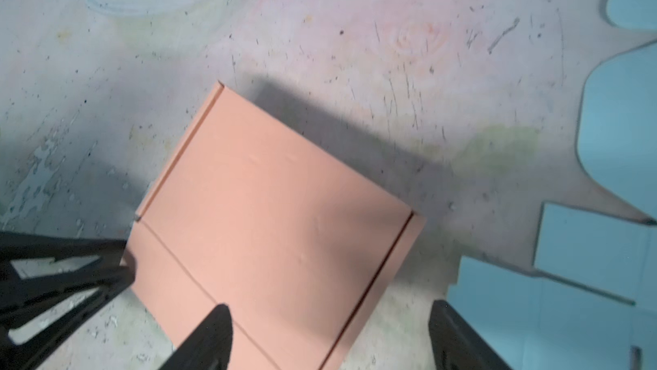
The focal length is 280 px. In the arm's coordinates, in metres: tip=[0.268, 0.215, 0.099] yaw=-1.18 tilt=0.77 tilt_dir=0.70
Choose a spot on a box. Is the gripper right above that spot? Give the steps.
Box: at (264, 230)
Where the gripper would land: (347, 294)
Error right in the picture ≈ -0.045 m
Error up in the picture ≈ 0.028 m
Picture right, in the arm's axes = (cos(yaw), sin(yaw)) = (cos(-1.18), sin(-1.18)) = (0.381, -0.925)
Picture up, in the arm's axes = (-sin(yaw), cos(yaw)) = (0.925, 0.381)
Move = error right · picture right + error up · picture up = -0.045 · (0.381, -0.925) + 0.028 · (0.925, 0.381) = (0.009, 0.052) m
Goal = tip + move = (0.268, 0.215) + (0.009, 0.052) = (0.277, 0.267) m
Distance to move = √(0.009² + 0.052²) = 0.053 m
Lined up (within 0.02 m)? 0.053 ≥ 0.02, so no
